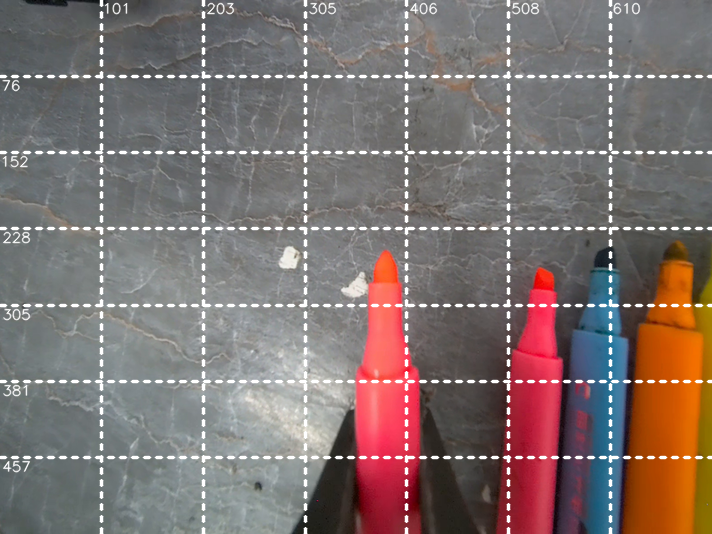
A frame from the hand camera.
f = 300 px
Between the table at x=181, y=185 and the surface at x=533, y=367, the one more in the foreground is the surface at x=533, y=367.
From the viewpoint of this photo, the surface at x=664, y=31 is 3.8 inches away.
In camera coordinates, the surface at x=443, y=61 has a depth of 4.6 inches.
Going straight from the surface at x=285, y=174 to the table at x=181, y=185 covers 1.9 inches.
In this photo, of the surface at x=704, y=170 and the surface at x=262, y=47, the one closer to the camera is the surface at x=704, y=170.
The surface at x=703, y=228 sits 3.5 inches from the camera.
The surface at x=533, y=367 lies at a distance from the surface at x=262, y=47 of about 6.3 inches.
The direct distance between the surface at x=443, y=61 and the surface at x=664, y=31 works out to 3.2 inches.
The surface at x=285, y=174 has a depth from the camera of 5.0 inches.
